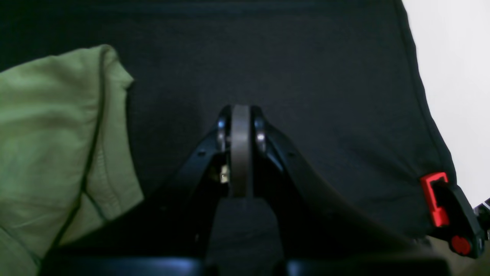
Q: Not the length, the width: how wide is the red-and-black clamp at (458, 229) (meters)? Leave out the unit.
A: 0.04
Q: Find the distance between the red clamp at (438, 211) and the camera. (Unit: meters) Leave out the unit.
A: 0.22
